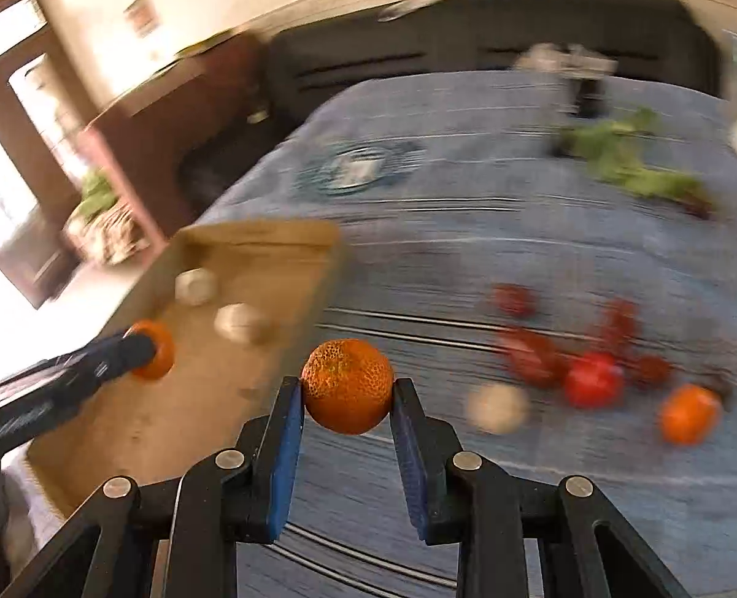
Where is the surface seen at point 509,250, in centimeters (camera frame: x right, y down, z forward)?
(10.0, -3.4, 25.2)

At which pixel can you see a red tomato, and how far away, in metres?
(593,379), 0.166 metres

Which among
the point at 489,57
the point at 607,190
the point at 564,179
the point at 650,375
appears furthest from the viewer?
the point at 489,57

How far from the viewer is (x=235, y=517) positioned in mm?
63

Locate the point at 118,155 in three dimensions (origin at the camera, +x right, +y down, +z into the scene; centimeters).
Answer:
(-95.2, -55.1, 113.6)

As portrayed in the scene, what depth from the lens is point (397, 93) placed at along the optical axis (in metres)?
0.55

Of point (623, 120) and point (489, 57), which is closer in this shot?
point (623, 120)

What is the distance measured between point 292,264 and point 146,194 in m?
1.34

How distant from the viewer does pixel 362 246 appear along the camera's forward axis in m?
0.32

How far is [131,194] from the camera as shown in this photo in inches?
49.85

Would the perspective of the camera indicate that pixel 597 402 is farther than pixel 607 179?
No

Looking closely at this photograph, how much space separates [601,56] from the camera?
68.6cm

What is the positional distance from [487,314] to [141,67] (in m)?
2.94

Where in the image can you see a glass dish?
(348, 170)

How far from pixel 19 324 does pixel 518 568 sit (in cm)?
350.5

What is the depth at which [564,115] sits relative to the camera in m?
0.39

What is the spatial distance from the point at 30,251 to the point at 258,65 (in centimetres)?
239.8

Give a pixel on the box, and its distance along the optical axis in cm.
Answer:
[312, 290], 24.9 cm

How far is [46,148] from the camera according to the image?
6.754ft

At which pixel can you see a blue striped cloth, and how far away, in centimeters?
(558, 454), 16.9 centimeters

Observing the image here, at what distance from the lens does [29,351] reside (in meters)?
1.81
